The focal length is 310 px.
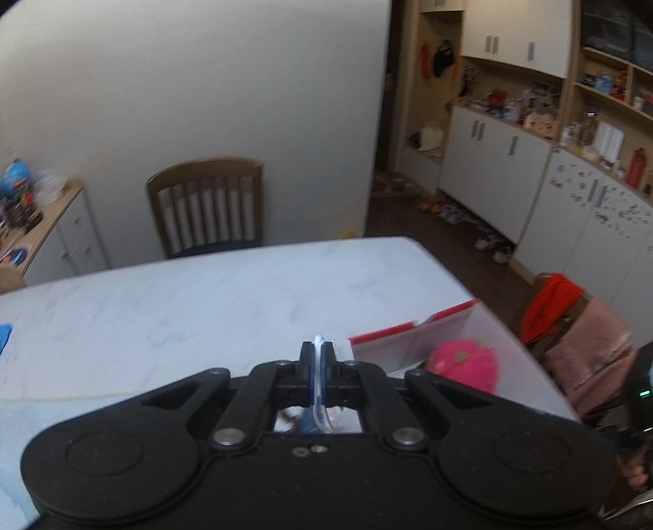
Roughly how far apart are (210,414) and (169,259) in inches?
45.73

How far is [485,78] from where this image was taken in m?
1.815

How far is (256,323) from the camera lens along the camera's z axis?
1.479 feet

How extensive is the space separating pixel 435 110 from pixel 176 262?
8.796 ft

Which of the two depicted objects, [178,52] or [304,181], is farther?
[304,181]

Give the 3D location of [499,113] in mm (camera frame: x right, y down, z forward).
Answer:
(1356, -1253, 1777)

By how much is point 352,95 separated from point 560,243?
1468 mm

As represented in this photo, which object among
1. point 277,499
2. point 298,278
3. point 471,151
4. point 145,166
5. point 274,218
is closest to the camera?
point 277,499

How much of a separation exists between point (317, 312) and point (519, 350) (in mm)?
303

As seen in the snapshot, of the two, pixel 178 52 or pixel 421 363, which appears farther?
pixel 178 52

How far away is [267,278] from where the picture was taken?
1.743 feet

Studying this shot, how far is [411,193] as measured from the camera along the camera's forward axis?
257.9cm

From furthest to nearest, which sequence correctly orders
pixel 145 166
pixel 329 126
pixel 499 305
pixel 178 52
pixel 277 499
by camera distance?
pixel 499 305, pixel 329 126, pixel 145 166, pixel 178 52, pixel 277 499

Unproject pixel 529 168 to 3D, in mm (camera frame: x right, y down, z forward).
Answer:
(1325, -705, 1521)

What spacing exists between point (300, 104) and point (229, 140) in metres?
0.295

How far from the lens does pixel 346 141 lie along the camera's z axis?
1.169 metres

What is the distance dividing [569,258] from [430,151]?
5.181 ft

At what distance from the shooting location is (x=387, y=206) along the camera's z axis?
2.435m

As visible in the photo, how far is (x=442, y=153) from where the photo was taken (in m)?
2.323

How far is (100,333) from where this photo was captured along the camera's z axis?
1.312 ft

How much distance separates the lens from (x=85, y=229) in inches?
34.49

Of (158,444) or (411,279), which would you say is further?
(411,279)

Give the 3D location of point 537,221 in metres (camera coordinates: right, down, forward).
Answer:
(1.372, -0.362, 1.556)
